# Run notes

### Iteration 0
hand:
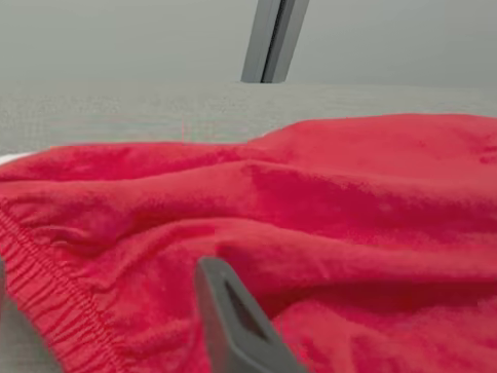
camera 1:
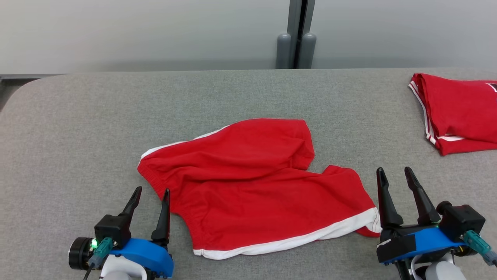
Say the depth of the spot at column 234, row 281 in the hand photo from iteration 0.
9.7 centimetres
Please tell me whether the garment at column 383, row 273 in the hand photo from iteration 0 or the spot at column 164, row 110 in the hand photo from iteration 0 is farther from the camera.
The spot at column 164, row 110 in the hand photo from iteration 0

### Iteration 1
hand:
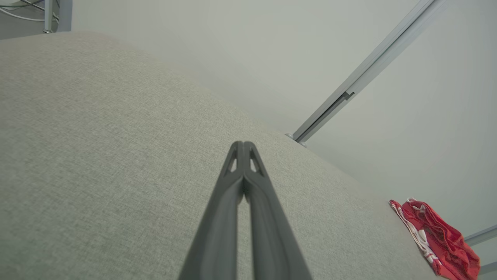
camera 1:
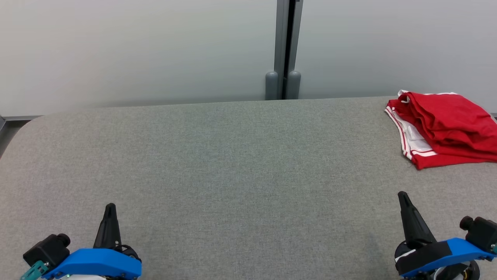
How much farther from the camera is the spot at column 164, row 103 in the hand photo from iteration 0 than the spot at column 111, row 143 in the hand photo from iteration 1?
14.2 centimetres
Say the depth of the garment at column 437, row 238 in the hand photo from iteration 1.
42.1 centimetres
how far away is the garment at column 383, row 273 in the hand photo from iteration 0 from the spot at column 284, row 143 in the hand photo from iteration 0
8.9 centimetres
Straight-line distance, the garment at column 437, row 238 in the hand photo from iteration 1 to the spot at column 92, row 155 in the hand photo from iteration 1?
68.2 centimetres
